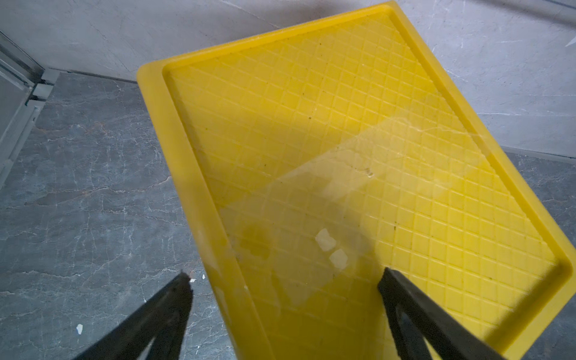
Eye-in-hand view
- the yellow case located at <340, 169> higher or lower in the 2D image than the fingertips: Higher
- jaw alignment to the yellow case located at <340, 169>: Right by 2.9 centimeters and up by 4.0 centimeters
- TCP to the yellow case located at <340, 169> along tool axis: 3.5 centimeters
